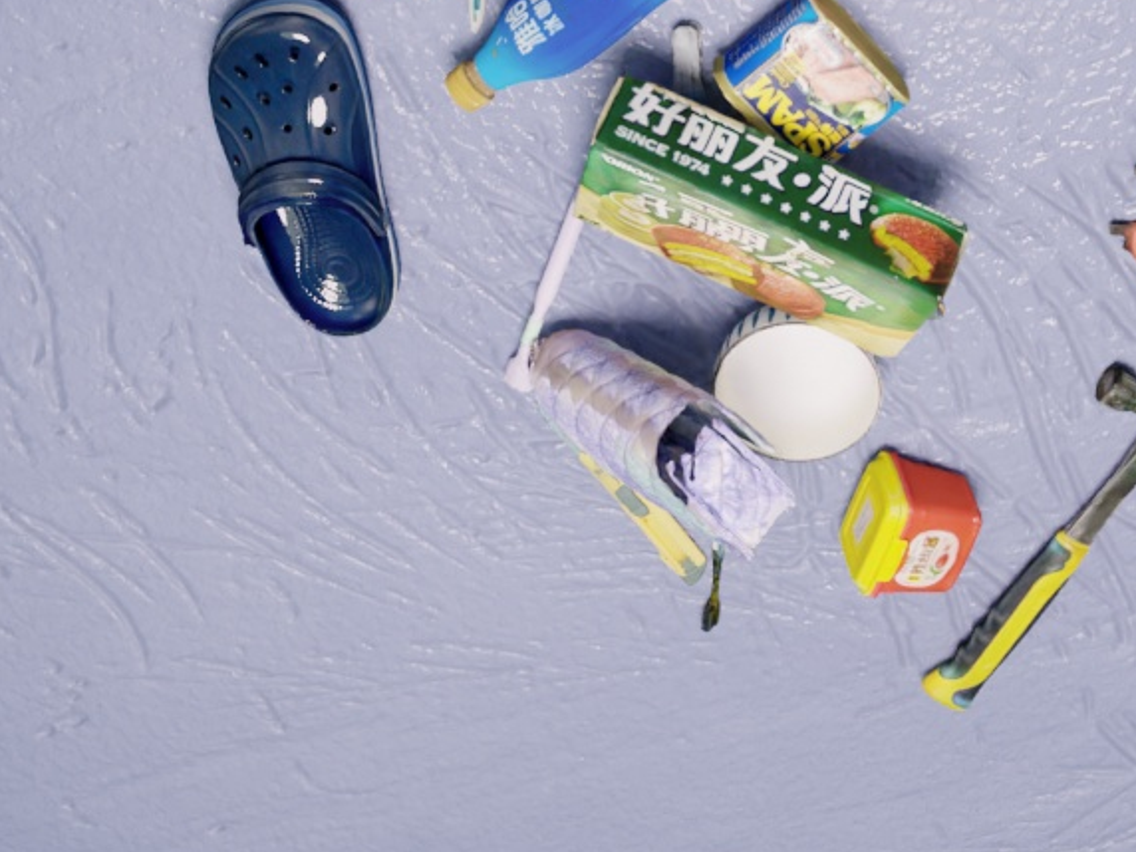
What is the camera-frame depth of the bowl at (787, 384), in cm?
126.2
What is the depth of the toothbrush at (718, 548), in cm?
136.5
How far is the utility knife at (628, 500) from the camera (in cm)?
135.5
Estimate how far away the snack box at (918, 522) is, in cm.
132.2
